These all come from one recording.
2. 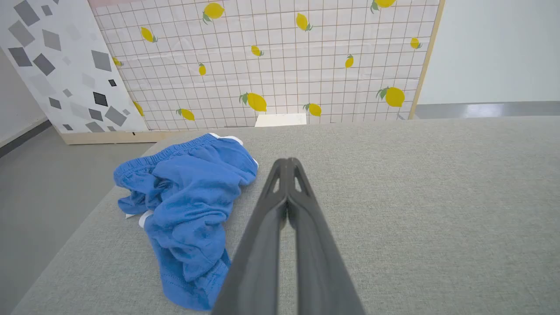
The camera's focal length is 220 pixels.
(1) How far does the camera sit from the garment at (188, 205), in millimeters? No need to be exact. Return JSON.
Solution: {"value_mm": 220}
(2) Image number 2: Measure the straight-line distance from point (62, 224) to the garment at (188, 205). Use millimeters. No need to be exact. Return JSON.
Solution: {"value_mm": 958}
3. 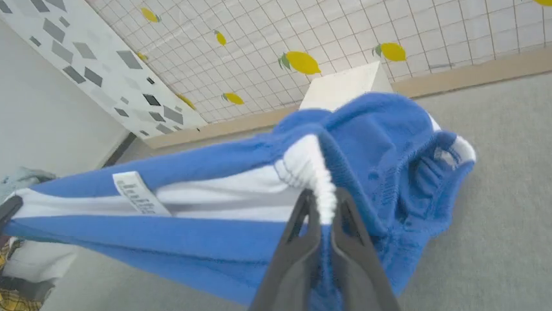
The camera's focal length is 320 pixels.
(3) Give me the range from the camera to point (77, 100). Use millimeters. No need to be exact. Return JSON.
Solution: {"value_mm": 1928}
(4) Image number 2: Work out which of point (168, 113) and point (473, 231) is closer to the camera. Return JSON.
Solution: {"value": "point (473, 231)"}
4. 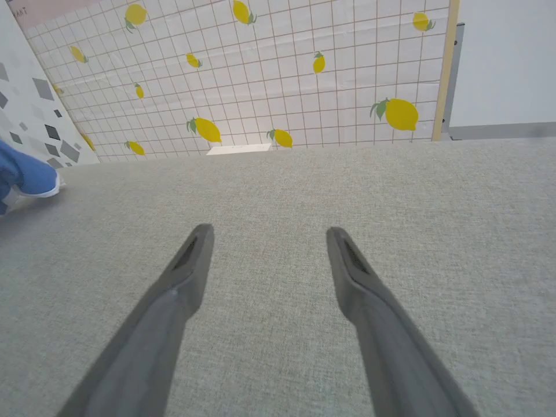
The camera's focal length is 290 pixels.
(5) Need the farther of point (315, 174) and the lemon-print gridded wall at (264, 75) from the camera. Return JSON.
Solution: {"value": "lemon-print gridded wall at (264, 75)"}
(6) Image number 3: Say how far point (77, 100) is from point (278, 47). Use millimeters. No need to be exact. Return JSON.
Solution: {"value_mm": 1504}
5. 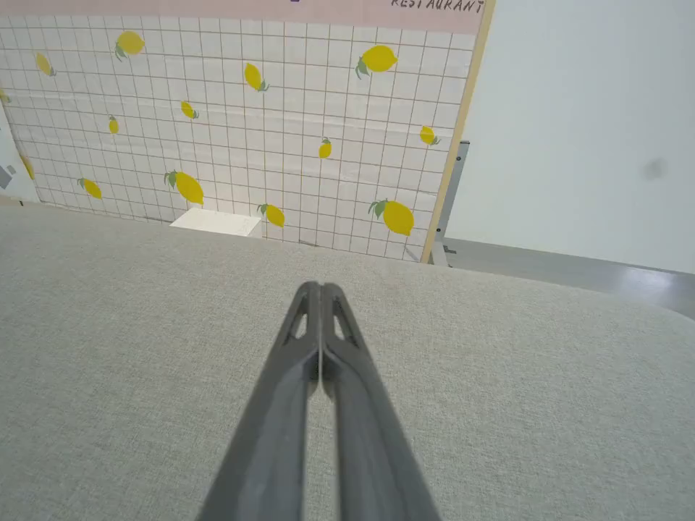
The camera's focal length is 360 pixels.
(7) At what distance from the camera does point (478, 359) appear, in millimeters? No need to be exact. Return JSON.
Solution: {"value_mm": 316}
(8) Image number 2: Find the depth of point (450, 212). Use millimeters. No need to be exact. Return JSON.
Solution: {"value_mm": 245}
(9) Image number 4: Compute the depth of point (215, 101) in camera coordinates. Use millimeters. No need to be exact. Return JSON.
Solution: {"value_mm": 871}
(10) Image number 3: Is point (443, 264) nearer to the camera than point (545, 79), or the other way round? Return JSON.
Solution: {"value": "point (443, 264)"}
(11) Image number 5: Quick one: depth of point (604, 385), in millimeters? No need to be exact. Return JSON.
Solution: {"value_mm": 314}
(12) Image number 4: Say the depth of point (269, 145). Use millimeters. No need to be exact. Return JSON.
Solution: {"value_mm": 915}
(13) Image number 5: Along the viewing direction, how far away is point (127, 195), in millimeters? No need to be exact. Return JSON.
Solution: {"value_mm": 1020}
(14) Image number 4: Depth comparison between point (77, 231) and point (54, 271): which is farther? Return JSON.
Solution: {"value": "point (77, 231)"}
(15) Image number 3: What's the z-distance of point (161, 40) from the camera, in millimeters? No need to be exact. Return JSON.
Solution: {"value_mm": 1088}
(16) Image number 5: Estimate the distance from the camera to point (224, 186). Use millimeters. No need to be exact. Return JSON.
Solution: {"value_mm": 958}
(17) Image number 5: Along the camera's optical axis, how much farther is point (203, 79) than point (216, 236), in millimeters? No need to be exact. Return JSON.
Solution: {"value_mm": 363}
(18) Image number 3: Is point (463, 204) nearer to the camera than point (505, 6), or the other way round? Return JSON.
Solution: {"value": "point (463, 204)"}
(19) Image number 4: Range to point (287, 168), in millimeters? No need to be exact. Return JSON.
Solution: {"value_mm": 322}
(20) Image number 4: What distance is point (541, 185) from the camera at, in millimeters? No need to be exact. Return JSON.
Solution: {"value_mm": 230}
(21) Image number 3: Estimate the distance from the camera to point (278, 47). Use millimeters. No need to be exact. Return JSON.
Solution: {"value_mm": 921}
